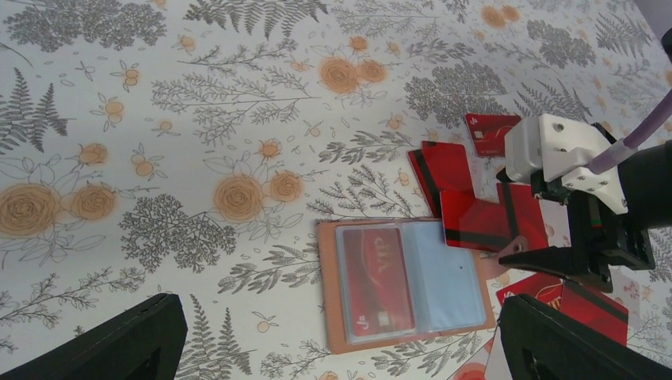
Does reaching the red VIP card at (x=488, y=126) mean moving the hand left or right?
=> Right
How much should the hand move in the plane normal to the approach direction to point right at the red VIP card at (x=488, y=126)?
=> Right: 17.2 cm / down: 3.1 cm
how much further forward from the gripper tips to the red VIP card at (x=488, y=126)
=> 32.7 cm
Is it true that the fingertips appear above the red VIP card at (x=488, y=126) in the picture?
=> No
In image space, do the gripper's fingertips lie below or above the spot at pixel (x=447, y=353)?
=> Above
